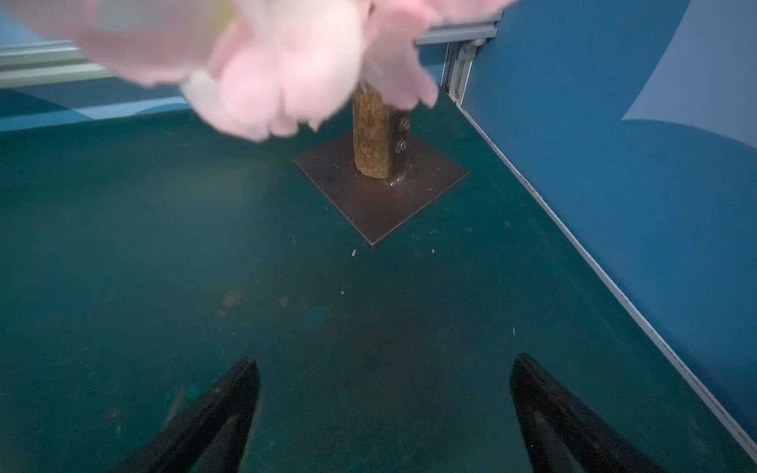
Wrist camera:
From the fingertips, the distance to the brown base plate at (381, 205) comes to 0.20 m.
